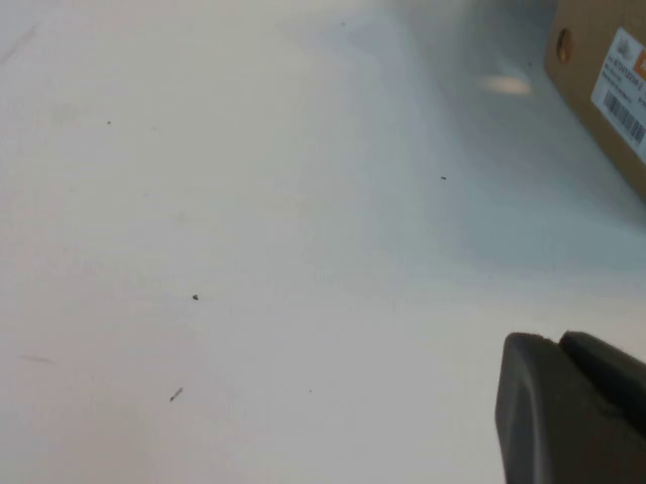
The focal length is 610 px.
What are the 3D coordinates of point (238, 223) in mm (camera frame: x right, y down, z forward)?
(-41, -16, 308)

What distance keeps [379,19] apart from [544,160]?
21.6 cm

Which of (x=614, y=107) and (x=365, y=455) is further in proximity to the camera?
(x=614, y=107)

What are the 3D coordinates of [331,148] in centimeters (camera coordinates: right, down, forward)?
(0.7, -6.4, 36.7)

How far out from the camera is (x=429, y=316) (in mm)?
276

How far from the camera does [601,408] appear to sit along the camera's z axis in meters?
0.083

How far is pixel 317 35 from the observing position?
483 mm

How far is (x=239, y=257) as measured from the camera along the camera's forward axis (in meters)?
0.290

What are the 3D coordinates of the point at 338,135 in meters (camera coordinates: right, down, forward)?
(0.012, -0.074, 0.380)

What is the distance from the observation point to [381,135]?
386mm

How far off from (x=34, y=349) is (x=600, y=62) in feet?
1.212

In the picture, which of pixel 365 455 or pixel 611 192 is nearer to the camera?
pixel 365 455

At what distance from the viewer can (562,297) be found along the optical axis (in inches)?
11.62

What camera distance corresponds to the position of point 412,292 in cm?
28.5

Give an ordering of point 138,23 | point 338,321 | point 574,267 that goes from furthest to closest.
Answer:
1. point 138,23
2. point 574,267
3. point 338,321

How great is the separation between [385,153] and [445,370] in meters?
0.160

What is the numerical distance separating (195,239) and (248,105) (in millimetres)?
133

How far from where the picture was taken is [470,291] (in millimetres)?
290

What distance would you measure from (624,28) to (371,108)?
0.159 metres

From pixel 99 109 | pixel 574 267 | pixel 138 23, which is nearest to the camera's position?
pixel 574 267

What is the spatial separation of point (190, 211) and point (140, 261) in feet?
0.139

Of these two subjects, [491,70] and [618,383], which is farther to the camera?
[491,70]

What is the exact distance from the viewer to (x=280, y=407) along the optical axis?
23.3 centimetres
